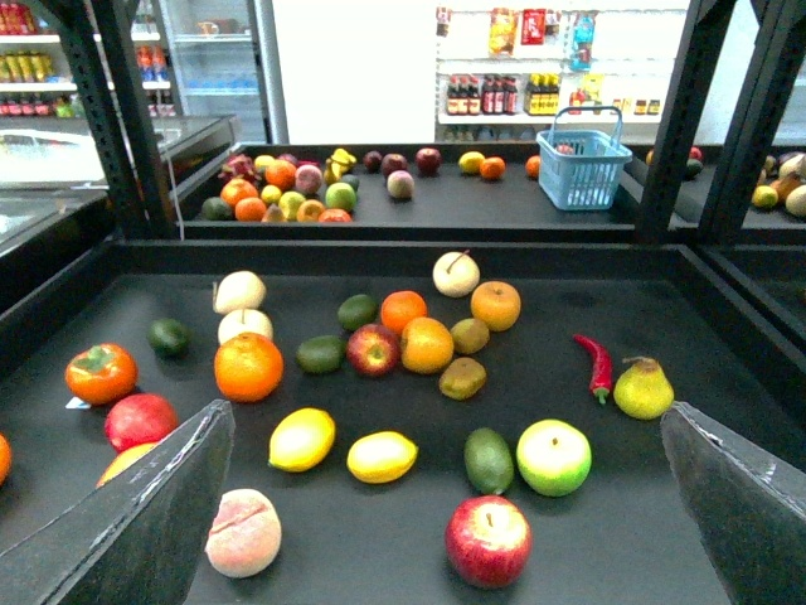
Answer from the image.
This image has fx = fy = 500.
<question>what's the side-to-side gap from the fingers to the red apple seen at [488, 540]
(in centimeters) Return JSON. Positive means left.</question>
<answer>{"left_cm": -7.1}</answer>
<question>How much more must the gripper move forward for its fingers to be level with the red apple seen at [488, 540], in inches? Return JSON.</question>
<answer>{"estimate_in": 8.7}</answer>
